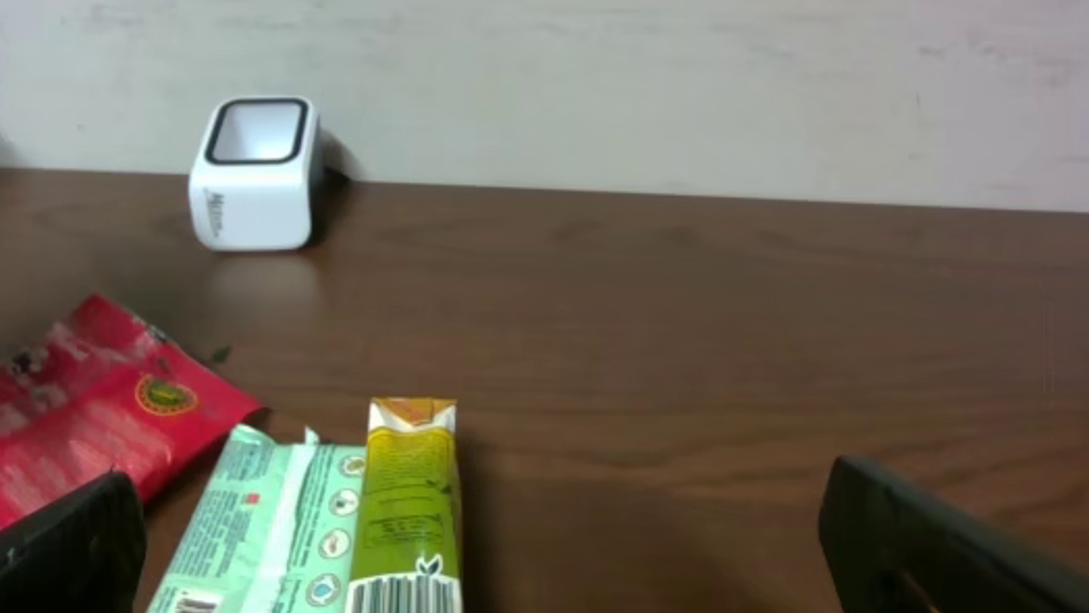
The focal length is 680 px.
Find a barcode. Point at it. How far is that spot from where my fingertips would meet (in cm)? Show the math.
Where the fingertips would meet: at (468, 527), depth ≈ 9.5 cm
Barcode: at (408, 603), depth ≈ 20.2 cm
Ahead = object depth − fingertip depth = 20.2 − 9.5 = 10.7 cm
Right of the fingertips ≈ -1.8 cm
Down from the fingertips ≈ 6.3 cm
Straight-line distance = √(ahead² + right² + down²) = √(10.7² + (-1.8)² + 6.3²) = 12.5 cm
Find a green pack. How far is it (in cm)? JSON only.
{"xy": [248, 601], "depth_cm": 24.2}
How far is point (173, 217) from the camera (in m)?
0.57
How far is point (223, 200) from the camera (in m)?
0.49
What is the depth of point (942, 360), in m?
0.39
